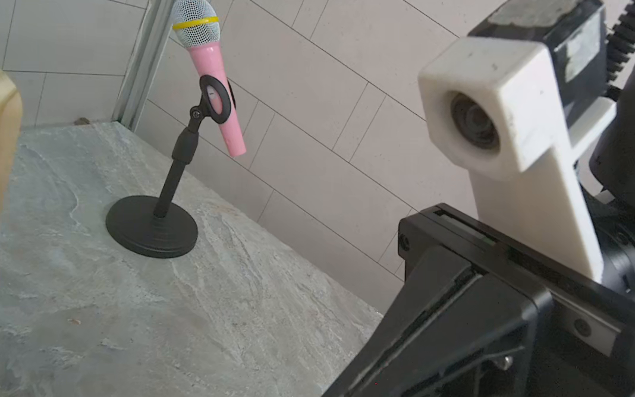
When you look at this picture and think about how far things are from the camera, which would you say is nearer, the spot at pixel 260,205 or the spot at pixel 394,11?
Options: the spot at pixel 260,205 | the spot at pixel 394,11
the spot at pixel 394,11
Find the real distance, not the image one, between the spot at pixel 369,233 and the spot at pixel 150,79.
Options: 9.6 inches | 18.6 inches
18.6 inches
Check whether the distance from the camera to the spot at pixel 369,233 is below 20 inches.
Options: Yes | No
No
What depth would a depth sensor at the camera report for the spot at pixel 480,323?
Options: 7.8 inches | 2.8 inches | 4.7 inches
4.7 inches
